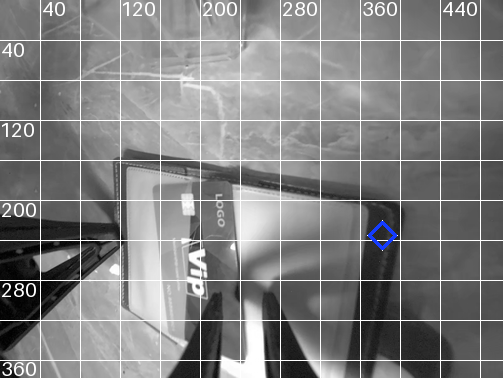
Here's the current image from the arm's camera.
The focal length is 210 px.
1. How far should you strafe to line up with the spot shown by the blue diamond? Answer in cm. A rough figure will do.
right 5
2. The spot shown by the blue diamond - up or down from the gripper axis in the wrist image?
up
